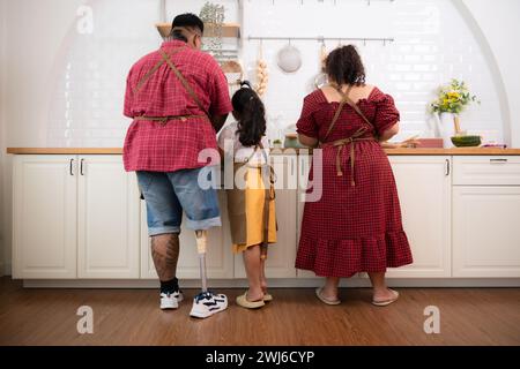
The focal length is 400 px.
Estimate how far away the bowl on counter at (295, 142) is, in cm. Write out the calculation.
Opposite edges: (283, 146), (303, 146)
Actual size ≈ 12.2 cm
Size in pixels = 303 - 283 = 20 px
Depth = focal length · actual size / size in pixels = 400 · 12.2 / 20 = 244.0 cm
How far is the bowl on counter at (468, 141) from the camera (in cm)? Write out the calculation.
Opposite edges: (451, 141), (481, 140)
Actual size ≈ 19.2 cm
Size in pixels = √((481 - 451)² + (141 - 140)²) = 30 px
Depth = focal length · actual size / size in pixels = 400 · 19.2 / 30 = 256.0 cm
